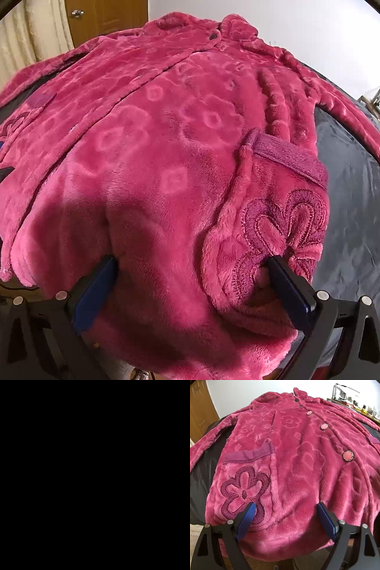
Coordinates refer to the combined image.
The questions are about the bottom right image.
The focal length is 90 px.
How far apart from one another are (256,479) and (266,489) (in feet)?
0.08

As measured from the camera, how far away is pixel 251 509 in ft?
0.31

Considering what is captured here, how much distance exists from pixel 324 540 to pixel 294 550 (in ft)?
0.13

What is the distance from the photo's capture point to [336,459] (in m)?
0.13

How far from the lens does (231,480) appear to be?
131mm

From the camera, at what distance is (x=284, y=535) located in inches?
3.51

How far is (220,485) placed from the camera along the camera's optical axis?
125mm

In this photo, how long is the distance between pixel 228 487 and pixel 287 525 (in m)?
0.11

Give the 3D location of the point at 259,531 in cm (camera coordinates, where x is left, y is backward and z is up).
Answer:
(3.2, -9.3, -6.9)

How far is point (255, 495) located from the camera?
4.60 inches

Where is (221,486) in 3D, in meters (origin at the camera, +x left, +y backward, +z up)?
(0.107, -0.124, -0.018)

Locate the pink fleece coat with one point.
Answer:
(295,461)

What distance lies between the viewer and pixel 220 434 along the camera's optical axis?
0.858 ft

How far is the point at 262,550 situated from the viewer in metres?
0.08

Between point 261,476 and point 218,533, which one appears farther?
point 261,476

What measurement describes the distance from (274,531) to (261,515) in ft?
0.08

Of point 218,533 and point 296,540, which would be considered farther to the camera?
point 296,540

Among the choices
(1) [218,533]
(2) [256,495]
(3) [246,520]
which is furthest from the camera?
(2) [256,495]
